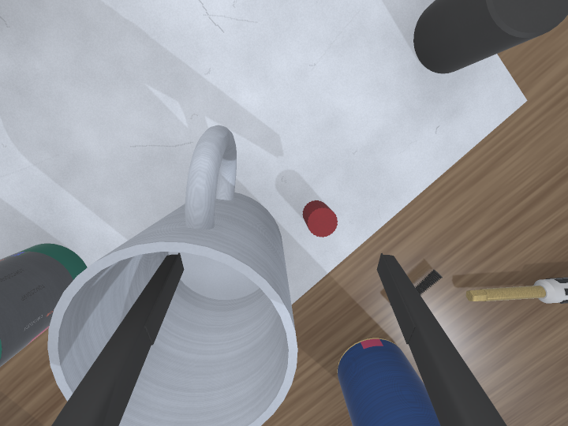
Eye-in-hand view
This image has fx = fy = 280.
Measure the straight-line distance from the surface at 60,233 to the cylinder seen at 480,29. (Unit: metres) About 0.255 metres.
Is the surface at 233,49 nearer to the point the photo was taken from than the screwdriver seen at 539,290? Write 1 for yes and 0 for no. 1
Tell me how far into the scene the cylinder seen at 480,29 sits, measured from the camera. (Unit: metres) That's 0.122 metres.
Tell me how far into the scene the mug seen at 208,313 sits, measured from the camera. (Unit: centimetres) Depth: 17.6 centimetres.
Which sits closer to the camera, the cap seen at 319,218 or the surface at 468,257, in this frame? That's the cap seen at 319,218.
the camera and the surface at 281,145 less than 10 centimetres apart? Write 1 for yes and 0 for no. 0
